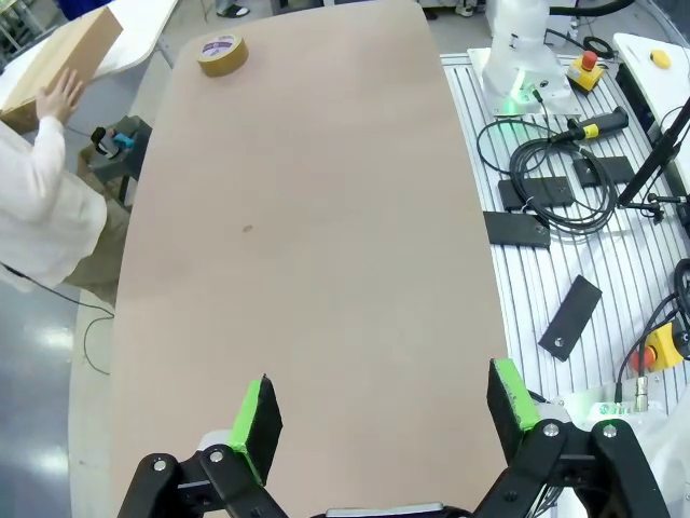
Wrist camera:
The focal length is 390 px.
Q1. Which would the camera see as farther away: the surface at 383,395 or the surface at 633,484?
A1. The surface at 383,395 is deeper.

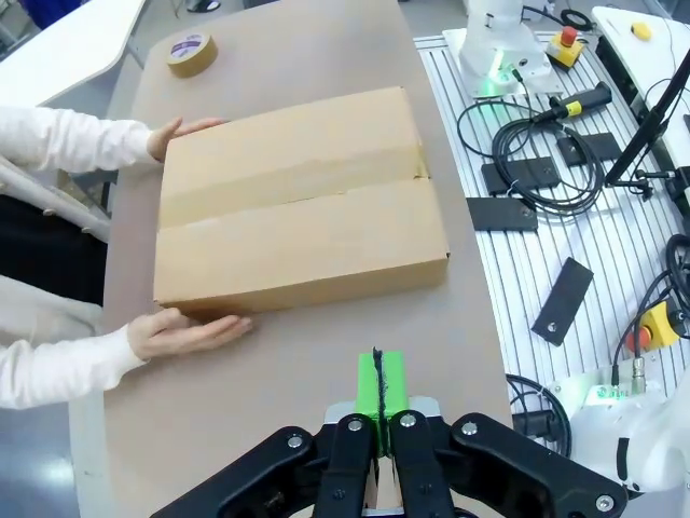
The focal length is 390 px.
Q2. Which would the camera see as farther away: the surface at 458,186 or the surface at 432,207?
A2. The surface at 458,186 is deeper.

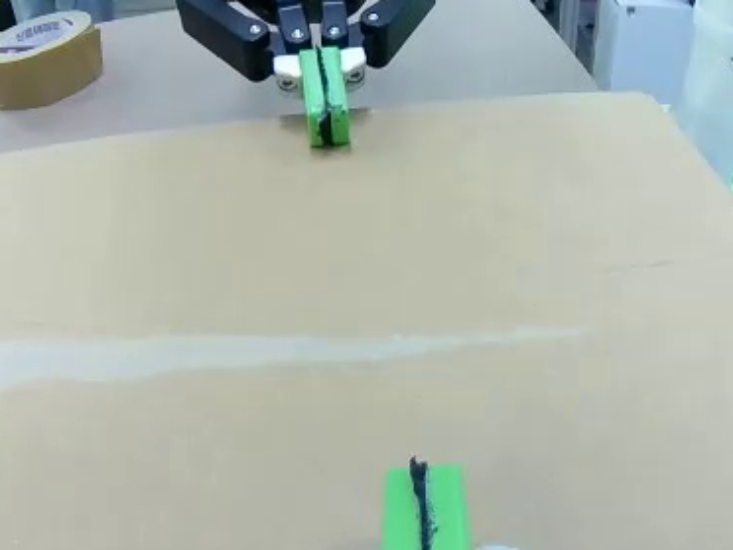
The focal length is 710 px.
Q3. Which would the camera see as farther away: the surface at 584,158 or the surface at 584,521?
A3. The surface at 584,158 is deeper.

